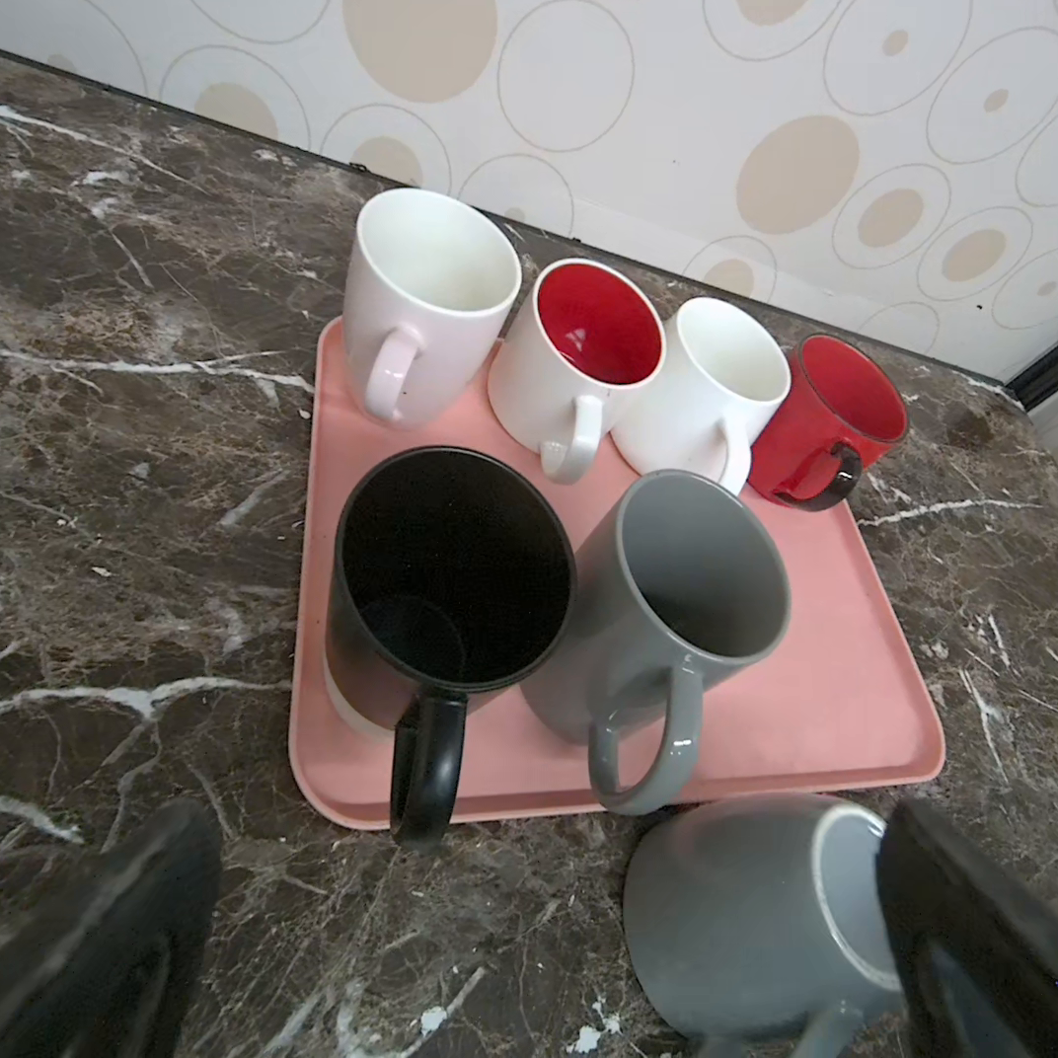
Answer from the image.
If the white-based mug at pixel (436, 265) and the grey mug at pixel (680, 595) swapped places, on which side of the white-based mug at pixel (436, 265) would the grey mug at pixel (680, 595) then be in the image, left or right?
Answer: left
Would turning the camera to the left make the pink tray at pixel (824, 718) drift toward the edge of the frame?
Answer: yes
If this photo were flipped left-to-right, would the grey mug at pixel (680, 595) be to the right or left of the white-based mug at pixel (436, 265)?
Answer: left
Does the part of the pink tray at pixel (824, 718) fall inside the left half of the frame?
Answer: no
